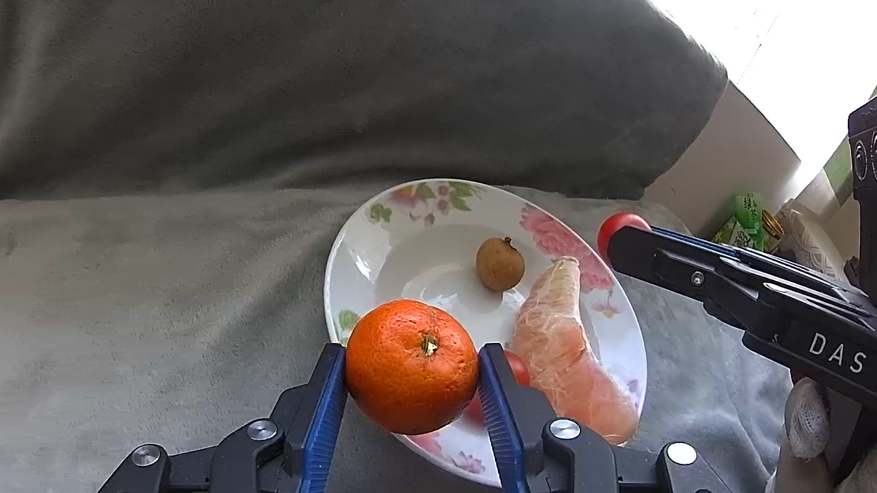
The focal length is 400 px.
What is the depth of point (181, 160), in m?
0.219
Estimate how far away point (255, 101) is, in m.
0.213
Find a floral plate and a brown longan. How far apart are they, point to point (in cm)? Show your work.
Floral plate: pixel (396, 236), depth ~ 20.9 cm
Brown longan: pixel (500, 263), depth ~ 21.6 cm
Difference in the image plane ~ 5.8 cm
Depth difference = 21.6 - 20.9 = 0.7 cm
Distance = sqrt(difference in the image plane**2 + depth difference**2) = sqrt(5.8**2 + 0.7**2) = 5.8 cm
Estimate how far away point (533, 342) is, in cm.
18.9
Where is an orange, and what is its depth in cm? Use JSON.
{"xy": [412, 367], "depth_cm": 10.0}
